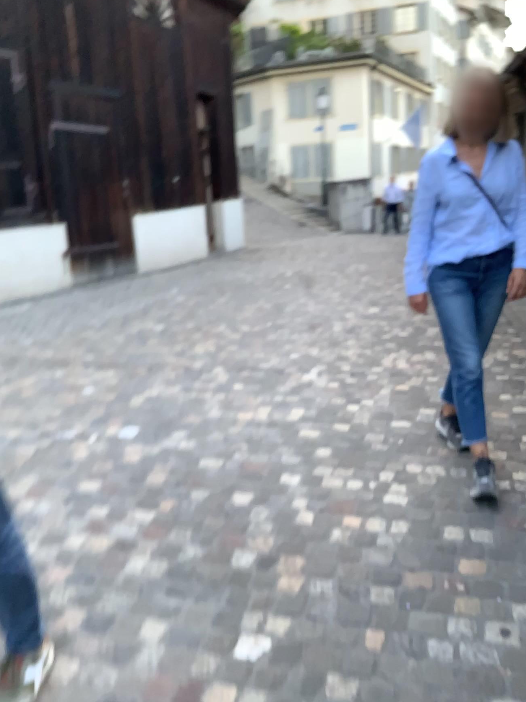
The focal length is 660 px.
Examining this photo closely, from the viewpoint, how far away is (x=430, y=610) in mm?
1999

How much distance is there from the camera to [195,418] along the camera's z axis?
3.68 m

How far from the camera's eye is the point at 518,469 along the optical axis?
2.80m

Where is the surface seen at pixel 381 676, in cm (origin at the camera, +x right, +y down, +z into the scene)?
(31, 86, 176)

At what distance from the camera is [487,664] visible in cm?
178

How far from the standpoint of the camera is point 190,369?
457 centimetres

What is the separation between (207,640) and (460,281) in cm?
169

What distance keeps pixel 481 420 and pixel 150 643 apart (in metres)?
1.67

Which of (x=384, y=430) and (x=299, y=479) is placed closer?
(x=299, y=479)

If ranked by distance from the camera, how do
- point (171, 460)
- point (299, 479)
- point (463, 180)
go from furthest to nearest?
point (171, 460)
point (299, 479)
point (463, 180)

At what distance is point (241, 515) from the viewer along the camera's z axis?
261 centimetres

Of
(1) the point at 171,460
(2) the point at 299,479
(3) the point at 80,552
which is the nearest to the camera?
(3) the point at 80,552

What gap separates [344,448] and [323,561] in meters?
0.94

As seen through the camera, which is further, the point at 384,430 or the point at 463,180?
the point at 384,430

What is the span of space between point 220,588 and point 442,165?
1846 mm

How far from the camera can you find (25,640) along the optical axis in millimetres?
1808

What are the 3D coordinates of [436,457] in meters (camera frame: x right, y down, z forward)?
(0.78, 0.48, 2.97)

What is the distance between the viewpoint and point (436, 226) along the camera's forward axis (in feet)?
8.80

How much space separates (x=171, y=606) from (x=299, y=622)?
0.41m

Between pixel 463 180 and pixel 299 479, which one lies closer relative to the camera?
pixel 463 180

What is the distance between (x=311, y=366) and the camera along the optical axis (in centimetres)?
448

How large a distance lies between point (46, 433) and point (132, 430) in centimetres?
46

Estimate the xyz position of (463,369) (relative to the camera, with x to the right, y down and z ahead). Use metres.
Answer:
(0.84, 0.08, 2.73)
